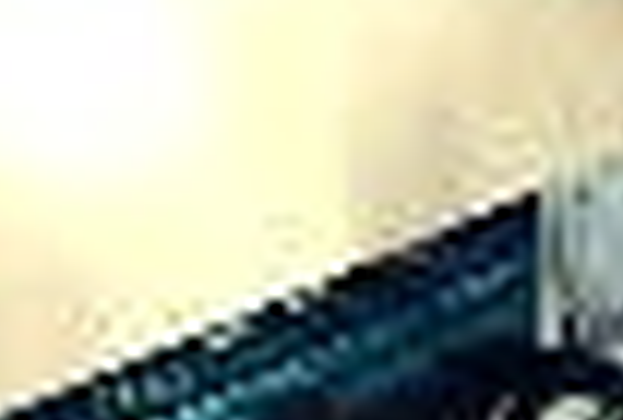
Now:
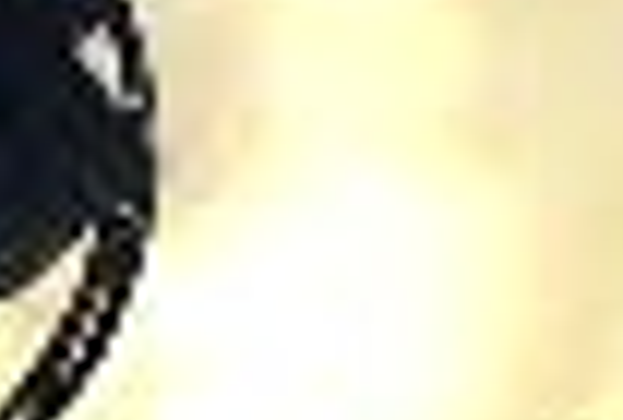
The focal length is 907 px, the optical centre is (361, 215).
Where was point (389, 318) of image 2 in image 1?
out of view
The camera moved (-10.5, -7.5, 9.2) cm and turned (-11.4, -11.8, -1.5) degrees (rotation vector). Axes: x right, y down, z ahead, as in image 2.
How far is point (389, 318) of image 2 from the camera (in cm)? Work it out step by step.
Same point in image 1: out of view, so can't triangulate
Estimated depth ≈ 16.7 cm
